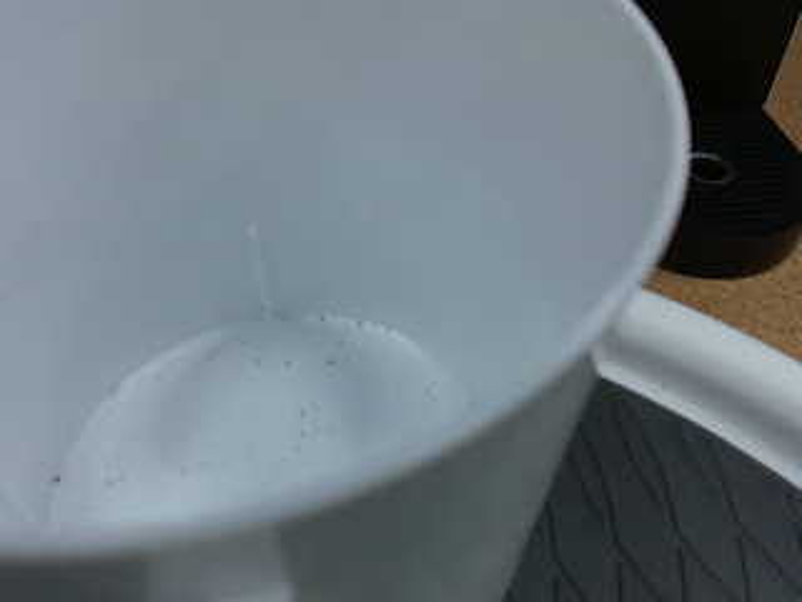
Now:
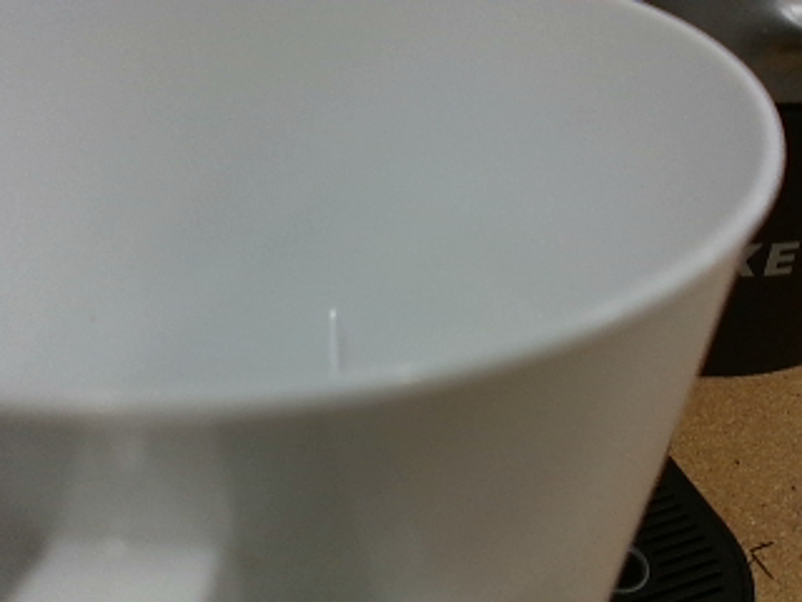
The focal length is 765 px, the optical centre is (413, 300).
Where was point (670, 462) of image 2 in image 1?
[766, 113]
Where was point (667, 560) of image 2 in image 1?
[753, 169]
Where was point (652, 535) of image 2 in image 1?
[743, 153]
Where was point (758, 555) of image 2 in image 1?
out of view
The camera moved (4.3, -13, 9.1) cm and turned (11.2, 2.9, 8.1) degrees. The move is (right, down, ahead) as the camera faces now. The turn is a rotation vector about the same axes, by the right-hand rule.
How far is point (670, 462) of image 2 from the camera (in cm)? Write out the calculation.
Match in image 1: (766, 113)
Lens distortion: small
Without the rotation = (766, 113) rotated by (-11.2, -2.9, -8.1) degrees = (692, 226)
Disparity in y = 226 - 462 = -236 px
Pixels from centre = 226 - 300 = -74 px
Depth = (focal length * move down - pixels from centre * move ahead) / disparity = (765 * (-13) - (-74) * 9.1) / (-236) = (-9945 - (-673.4)) / (-236) = -9271.6 / (-236) = 39.3 cm
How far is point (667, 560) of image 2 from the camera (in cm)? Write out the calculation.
Match in image 1: (753, 169)
Lens distortion: small
Without the rotation = (753, 169) rotated by (-11.2, -2.9, -8.1) degrees = (691, 279)
Disparity in y = 279 - 560 = -281 px
Pixels from centre = 279 - 300 = -21 px
Depth = (focal length * move down - pixels from centre * move ahead) / disparity = (765 * (-13) - (-21) * 9.1) / (-281) = (-9945 - (-191.1)) / (-281) = -9753.9 / (-281) = 34.7 cm
